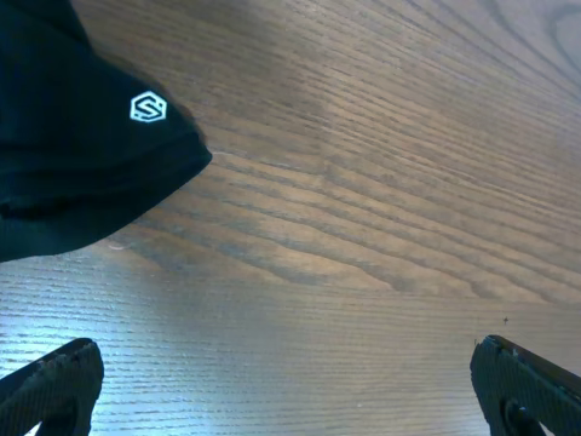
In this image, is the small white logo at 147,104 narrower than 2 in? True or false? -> True
